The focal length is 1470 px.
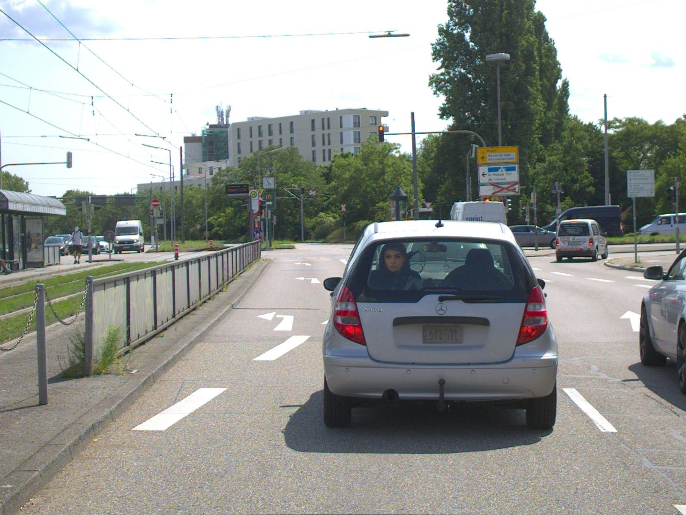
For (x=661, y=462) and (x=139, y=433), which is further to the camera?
(x=139, y=433)

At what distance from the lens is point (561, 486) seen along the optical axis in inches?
345

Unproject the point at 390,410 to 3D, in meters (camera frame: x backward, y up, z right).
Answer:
(-10.58, -1.09, 0.34)

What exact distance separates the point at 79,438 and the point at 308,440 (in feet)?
5.36

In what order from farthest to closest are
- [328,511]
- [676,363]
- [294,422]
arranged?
[676,363], [294,422], [328,511]

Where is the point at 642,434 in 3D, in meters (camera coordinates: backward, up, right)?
(-10.77, -1.29, 2.19)

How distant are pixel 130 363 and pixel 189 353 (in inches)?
76.0

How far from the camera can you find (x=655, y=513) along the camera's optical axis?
7.95 m

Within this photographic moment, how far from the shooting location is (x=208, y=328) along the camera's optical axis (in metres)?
20.7

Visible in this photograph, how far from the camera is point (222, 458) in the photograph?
9.77 metres

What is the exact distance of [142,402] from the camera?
12437 millimetres

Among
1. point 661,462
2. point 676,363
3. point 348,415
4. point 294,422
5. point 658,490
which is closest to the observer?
point 658,490

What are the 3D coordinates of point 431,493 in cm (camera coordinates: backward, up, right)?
(-844, -135, 51)

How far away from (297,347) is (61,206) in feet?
133

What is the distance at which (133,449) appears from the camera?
33.2 ft

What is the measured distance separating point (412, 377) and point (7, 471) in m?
3.01

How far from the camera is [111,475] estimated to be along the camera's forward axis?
9.16 m

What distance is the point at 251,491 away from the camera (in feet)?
28.2

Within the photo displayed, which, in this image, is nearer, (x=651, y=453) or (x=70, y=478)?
(x=70, y=478)

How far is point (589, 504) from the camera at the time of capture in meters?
8.17

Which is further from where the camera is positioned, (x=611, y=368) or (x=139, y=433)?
(x=611, y=368)

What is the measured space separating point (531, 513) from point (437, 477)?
116cm

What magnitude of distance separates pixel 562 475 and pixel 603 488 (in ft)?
1.92
